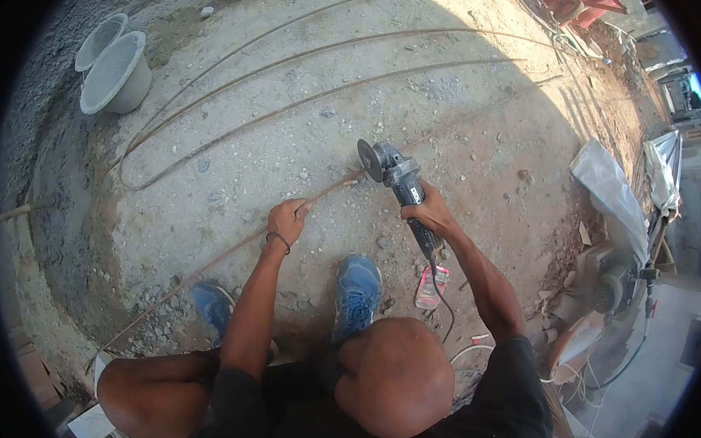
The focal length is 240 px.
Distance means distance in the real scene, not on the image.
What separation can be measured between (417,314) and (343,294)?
0.260 metres

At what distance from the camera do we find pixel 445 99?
0.595 metres

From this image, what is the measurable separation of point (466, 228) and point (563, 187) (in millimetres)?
522

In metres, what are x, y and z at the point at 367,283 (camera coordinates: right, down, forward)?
(0.036, 0.139, 0.501)

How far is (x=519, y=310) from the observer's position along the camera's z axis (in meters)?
0.310

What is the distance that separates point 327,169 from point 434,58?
0.492 metres

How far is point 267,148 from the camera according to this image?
0.537 meters

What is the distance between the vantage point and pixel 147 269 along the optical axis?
482mm

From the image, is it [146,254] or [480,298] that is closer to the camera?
[480,298]

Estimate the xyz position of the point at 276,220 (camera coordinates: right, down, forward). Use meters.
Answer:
(-0.147, 0.002, 0.462)

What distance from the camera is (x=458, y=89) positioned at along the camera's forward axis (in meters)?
0.596

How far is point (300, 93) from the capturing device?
54.6cm

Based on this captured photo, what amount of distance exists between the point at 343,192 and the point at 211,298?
1.389ft

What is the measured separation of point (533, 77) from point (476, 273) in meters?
0.892

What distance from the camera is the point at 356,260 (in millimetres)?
496

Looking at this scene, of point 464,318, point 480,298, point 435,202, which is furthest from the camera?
point 464,318

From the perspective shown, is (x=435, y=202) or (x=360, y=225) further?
(x=360, y=225)

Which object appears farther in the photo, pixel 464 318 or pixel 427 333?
pixel 464 318

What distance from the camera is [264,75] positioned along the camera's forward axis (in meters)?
0.517

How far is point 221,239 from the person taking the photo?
538mm

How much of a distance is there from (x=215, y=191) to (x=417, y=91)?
1.942 ft

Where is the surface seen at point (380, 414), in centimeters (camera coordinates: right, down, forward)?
(2.2, 15.7, 14.4)

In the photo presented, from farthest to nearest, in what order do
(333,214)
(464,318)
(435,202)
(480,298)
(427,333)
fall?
(464,318), (333,214), (435,202), (480,298), (427,333)
